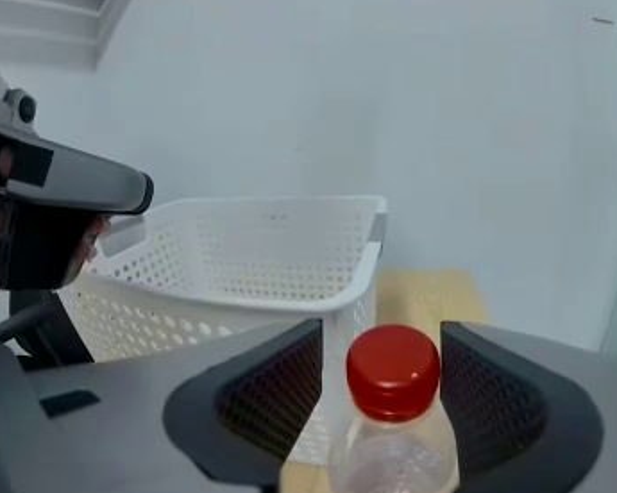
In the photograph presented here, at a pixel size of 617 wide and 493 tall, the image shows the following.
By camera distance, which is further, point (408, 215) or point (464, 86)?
point (408, 215)

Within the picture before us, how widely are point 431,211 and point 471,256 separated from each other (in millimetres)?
210

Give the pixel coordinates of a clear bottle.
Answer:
[390, 472]

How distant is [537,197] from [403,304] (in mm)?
612

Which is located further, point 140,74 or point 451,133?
point 140,74

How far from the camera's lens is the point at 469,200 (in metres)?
0.739

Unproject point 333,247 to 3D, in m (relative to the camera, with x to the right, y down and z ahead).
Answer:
(0.036, 0.002, 0.404)

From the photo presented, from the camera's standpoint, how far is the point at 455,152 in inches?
27.57

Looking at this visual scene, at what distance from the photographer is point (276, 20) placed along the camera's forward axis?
2.453ft

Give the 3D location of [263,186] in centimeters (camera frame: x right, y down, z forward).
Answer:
(-16.9, -21.6, 100.4)

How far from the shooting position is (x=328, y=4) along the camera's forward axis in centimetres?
66.2

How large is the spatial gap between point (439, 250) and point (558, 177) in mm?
469

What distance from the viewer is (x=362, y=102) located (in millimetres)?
752

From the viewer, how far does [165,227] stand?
1.440 feet

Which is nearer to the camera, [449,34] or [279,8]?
[449,34]

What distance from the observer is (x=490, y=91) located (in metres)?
0.584

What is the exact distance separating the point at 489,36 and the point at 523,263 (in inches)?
29.99

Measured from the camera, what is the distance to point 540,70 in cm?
49.1
